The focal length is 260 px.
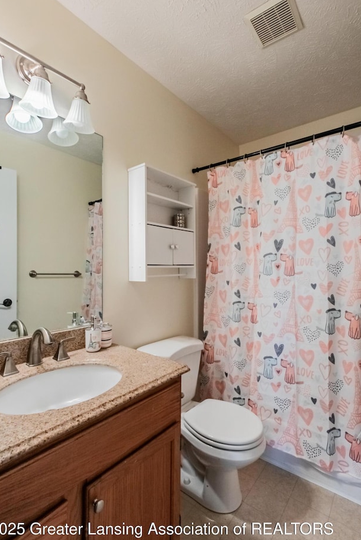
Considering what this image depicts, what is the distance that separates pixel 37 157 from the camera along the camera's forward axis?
3.74 feet

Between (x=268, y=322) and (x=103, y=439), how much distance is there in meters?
1.20

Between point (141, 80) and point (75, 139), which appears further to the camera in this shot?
point (141, 80)

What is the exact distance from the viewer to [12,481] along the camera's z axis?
0.57 m

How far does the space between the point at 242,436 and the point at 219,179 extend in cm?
157

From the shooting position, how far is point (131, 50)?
1453 mm

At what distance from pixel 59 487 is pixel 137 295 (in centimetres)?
98

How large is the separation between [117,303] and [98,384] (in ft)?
1.52

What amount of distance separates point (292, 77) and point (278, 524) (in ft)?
8.18

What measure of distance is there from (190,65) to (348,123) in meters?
1.27

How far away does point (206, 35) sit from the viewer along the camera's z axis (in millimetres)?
1362

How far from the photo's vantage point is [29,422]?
0.66 metres

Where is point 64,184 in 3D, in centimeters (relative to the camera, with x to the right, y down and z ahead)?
(-54, -40, 123)

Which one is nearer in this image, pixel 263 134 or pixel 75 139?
pixel 75 139

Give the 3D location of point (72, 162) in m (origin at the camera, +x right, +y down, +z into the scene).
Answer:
(-0.52, -0.51, 1.26)

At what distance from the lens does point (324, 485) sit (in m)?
1.55

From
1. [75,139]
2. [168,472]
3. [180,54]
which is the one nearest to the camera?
[168,472]

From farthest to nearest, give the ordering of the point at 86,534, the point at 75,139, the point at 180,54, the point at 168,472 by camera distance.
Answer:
1. the point at 180,54
2. the point at 75,139
3. the point at 168,472
4. the point at 86,534

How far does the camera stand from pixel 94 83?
4.40 feet

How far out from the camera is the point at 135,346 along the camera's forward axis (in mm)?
1534

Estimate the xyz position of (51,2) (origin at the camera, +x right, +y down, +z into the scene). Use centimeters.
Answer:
(-57, -119, 117)

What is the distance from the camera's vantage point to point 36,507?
617 millimetres

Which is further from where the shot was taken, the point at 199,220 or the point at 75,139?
the point at 199,220
